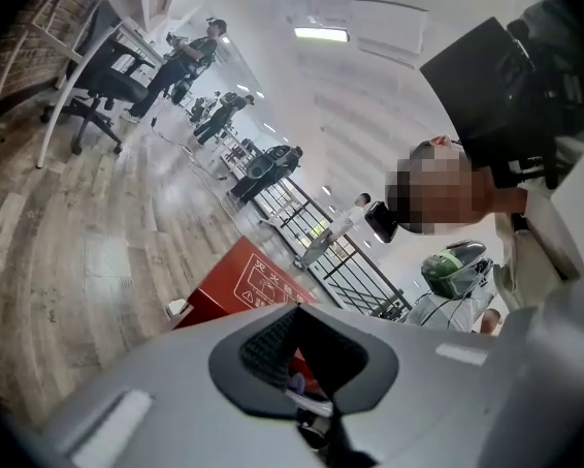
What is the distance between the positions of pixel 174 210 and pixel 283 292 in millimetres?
1179

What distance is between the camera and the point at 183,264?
0.79 metres

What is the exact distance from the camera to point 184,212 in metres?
1.12

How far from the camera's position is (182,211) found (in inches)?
43.51

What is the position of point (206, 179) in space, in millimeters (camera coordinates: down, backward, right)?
(-798, -2071, -1257)

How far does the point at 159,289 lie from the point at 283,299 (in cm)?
65.4

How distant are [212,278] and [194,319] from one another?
0.201 ft

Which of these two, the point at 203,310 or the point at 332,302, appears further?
the point at 332,302

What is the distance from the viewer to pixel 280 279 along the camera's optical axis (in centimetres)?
32.6

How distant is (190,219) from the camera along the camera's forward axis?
1136 mm

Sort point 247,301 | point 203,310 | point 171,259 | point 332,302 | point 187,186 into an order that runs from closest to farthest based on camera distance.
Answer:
point 203,310, point 247,301, point 171,259, point 187,186, point 332,302

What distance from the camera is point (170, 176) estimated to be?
1269 mm

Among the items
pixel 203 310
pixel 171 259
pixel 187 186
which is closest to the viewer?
pixel 203 310

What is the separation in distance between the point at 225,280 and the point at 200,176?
229.1 centimetres

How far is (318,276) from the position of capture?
2991 mm

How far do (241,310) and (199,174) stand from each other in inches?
93.21

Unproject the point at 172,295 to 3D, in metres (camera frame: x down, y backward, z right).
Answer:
(0.290, -0.603, -0.552)

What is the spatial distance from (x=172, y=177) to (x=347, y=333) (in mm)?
1833

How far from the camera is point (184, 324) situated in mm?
179

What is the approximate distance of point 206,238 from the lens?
116.5 centimetres

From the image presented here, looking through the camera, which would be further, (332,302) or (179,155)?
(332,302)

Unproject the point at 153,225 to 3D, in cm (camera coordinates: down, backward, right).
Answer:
(-4.3, -75.6, -82.5)

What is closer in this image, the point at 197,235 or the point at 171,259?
the point at 171,259
